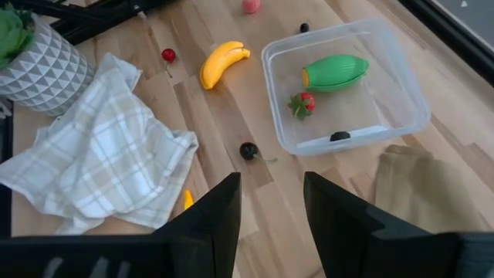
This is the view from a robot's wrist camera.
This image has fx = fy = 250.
[request] 6 centimetres of clearance, enough for the strawberry located at (302, 103)?
[reply] Yes
[request] Tell me the distance from the viewpoint to the tan cloth located at (422, 195). Measure in cm.
[reply] About 29 centimetres from the camera.
[request] Which sits in front relative to the camera, the white checked cloth located at (103, 167) or the red berry located at (168, 55)?
[reply] The closer one is the white checked cloth.
